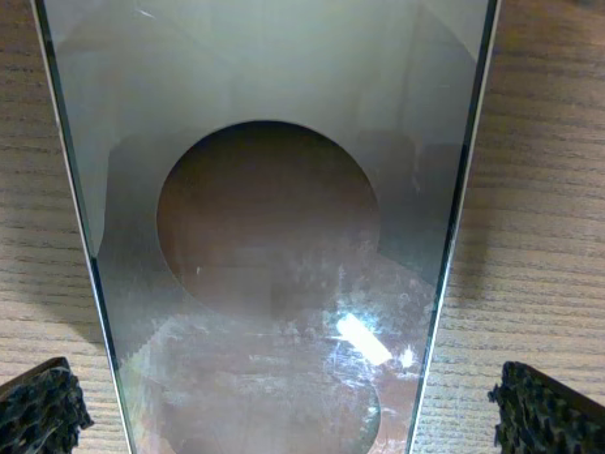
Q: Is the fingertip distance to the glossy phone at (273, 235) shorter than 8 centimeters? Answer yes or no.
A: yes
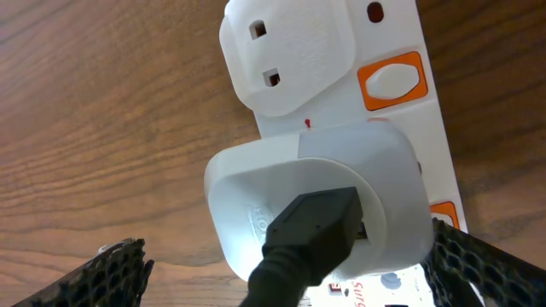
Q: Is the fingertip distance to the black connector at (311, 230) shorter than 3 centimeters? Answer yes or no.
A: no
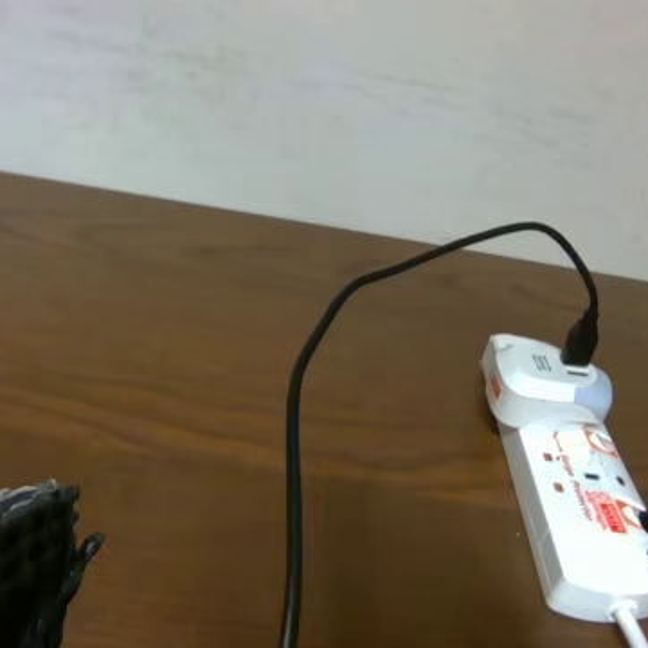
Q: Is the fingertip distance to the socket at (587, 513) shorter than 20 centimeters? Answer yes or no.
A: no
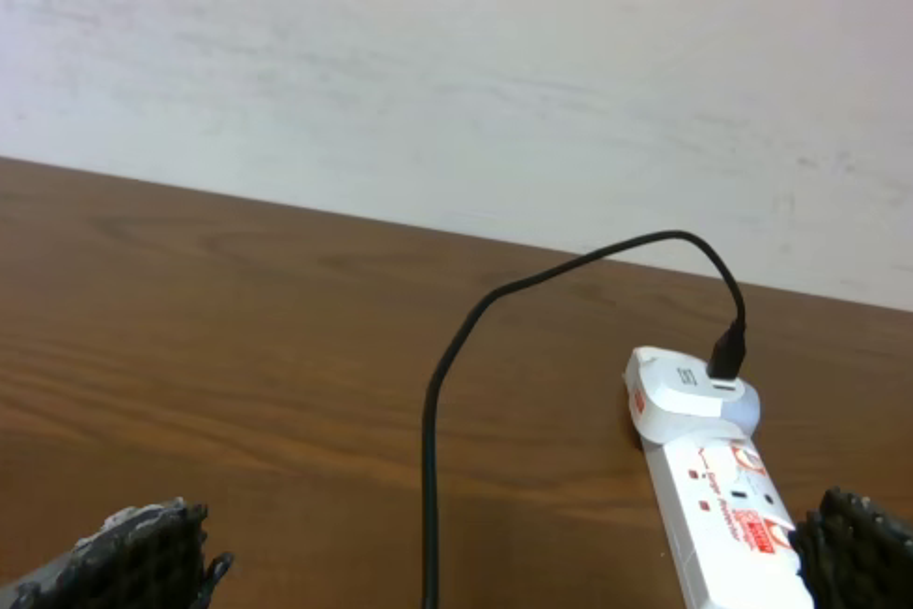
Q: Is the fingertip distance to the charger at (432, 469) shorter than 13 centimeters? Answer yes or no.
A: no
